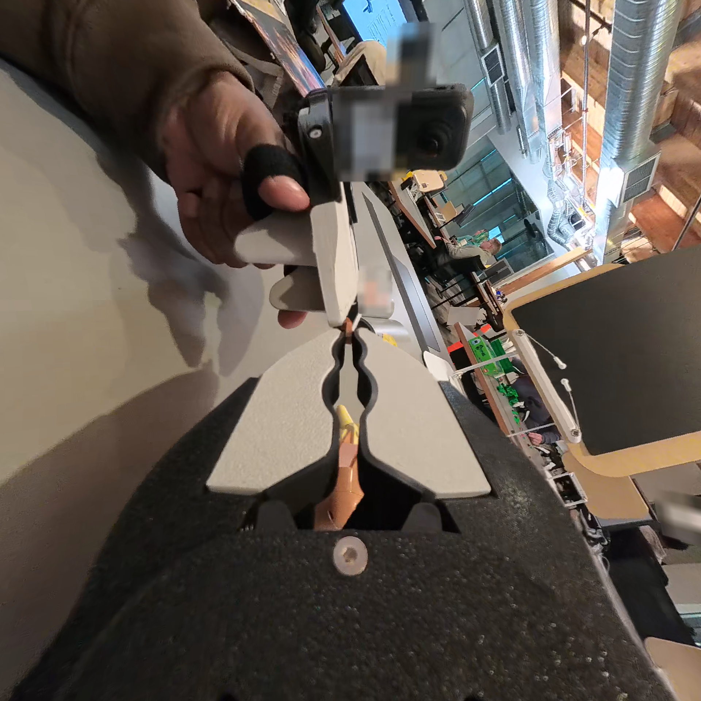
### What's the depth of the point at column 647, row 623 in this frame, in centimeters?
164.0 cm

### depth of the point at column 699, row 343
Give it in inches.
18.7 in

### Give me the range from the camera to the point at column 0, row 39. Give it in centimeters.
17.0 cm

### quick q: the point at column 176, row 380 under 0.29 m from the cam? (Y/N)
Y

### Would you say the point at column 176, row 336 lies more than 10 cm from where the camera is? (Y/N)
Y

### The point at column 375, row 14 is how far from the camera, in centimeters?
430.6 cm

